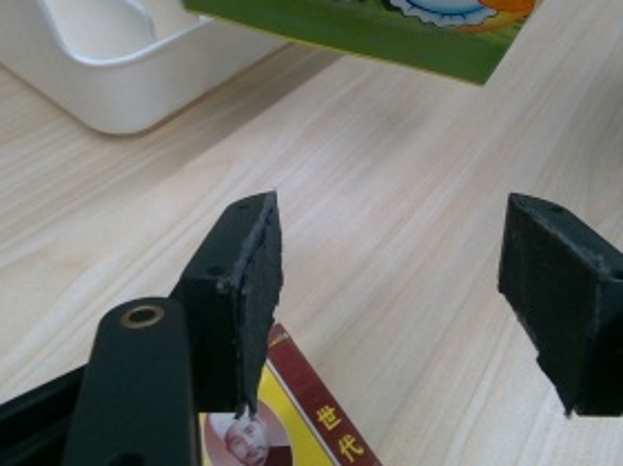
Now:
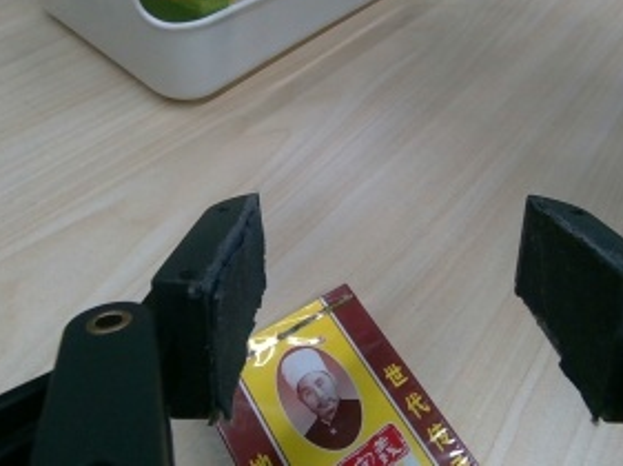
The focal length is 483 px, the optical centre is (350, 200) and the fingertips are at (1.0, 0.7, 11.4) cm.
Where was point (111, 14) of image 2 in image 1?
[39, 48]
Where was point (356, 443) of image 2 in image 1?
out of view
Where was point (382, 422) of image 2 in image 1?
out of view
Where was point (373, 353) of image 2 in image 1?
[306, 396]
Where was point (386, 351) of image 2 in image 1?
[320, 392]
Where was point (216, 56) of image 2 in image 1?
[151, 89]
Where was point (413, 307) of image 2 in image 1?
[354, 340]
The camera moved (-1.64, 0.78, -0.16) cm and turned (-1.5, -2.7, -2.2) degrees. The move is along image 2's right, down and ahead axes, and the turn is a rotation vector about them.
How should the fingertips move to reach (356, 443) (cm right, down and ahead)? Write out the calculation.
Same point in image 1: out of view, so can't triangulate
Depth by eye ≈ 14.0 cm
Right of the camera = (x − centre x) × depth ÷ focal length = (356 − 350) × 14.0 ÷ 483 = 0.2 cm
Down from the camera = (y − centre y) × depth ÷ focal length = (443 − 200) × 14.0 ÷ 483 = 7.0 cm
Offset = (right, down, depth) − fingertips = (0.2, 7.0, 14.0) − (1.0, 0.7, 11.4) = (-0.8, 6.3, 2.6) cm
Between the fingers? no
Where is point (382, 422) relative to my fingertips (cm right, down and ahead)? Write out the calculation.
Same point in image 1: out of view, so can't triangulate
Depth by eye ≈ 14.4 cm
Right of the camera = (x − centre x) × depth ÷ focal length = (382 − 350) × 14.4 ÷ 483 = 1.0 cm
Down from the camera = (y − centre y) × depth ÷ focal length = (422 − 200) × 14.4 ÷ 483 = 6.6 cm
Offset = (right, down, depth) − fingertips = (1.0, 6.6, 14.4) − (1.0, 0.7, 11.4) = (0.0, 5.9, 3.0) cm
Between the fingers? no
